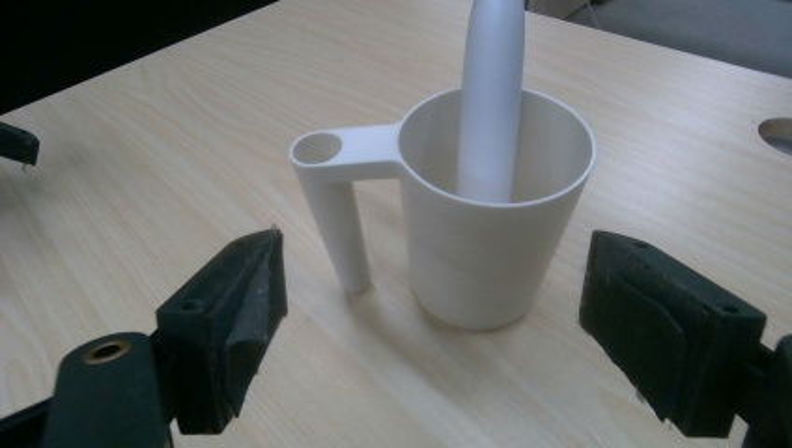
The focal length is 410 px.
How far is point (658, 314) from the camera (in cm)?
7.3
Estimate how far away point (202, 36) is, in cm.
46.8
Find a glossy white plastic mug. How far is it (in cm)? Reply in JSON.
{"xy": [482, 245], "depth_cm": 15.0}
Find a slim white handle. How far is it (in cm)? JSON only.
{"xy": [339, 155], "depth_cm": 15.4}
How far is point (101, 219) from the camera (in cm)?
28.4
